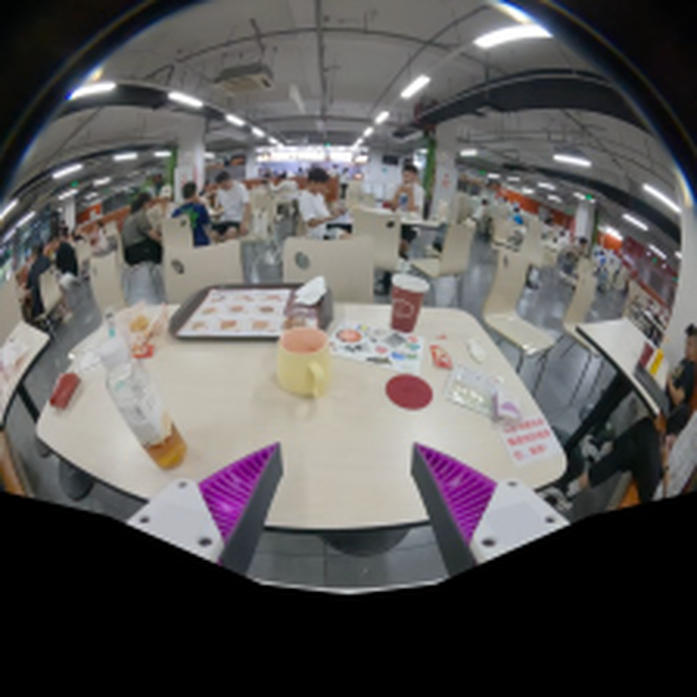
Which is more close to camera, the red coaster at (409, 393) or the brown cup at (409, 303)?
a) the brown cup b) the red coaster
b
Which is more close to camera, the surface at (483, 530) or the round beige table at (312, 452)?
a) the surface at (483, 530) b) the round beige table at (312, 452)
a
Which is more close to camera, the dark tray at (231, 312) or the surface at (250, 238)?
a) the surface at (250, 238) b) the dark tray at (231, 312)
b
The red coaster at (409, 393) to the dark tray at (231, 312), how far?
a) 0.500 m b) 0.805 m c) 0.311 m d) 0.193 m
a
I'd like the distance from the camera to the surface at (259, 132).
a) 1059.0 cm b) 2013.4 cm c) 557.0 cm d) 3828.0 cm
c
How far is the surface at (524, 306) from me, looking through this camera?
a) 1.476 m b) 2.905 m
b
